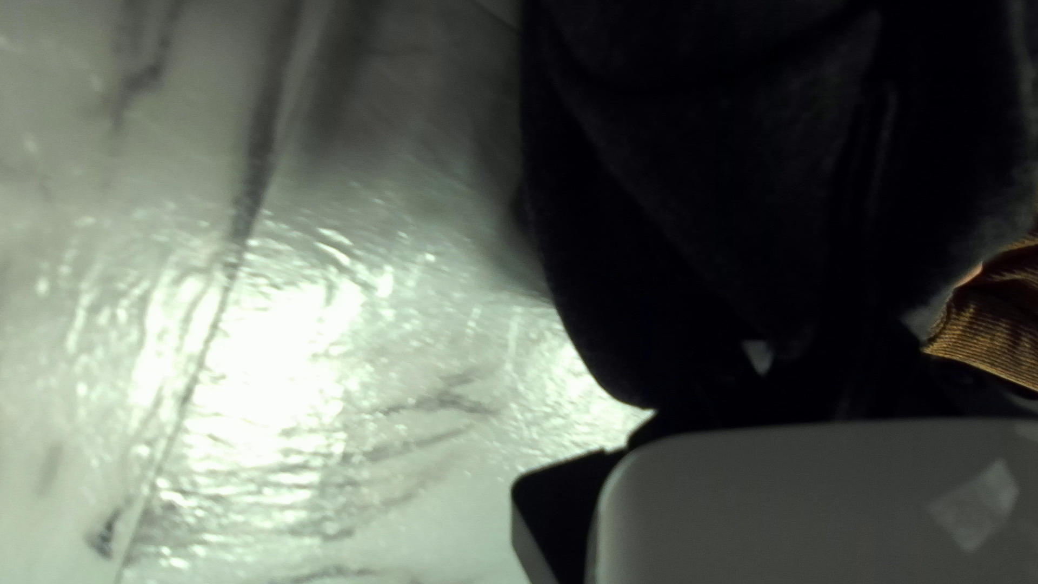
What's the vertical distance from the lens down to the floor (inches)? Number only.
4.3

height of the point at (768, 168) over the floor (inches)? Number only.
2.3

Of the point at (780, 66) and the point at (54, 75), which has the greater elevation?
point at (780, 66)

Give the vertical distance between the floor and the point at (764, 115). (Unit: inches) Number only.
2.2

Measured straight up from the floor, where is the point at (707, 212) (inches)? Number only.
2.1

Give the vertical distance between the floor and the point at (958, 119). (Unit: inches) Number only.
2.9

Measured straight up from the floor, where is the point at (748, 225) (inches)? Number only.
2.3

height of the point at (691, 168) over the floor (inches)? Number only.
1.9

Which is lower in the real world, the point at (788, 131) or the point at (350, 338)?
point at (350, 338)

